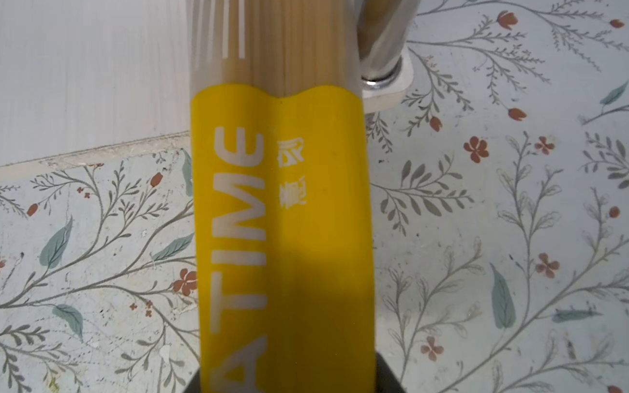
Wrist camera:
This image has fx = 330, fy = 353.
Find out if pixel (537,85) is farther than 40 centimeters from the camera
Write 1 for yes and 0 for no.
0
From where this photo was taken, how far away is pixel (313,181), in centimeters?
approx. 8.1 centimeters
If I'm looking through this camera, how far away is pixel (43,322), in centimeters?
approx. 19.4 centimeters
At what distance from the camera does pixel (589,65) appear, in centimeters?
approx. 24.5 centimeters
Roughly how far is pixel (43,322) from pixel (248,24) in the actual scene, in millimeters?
approx. 217 millimeters
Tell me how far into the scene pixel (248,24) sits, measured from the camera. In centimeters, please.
approx. 9.0 centimeters
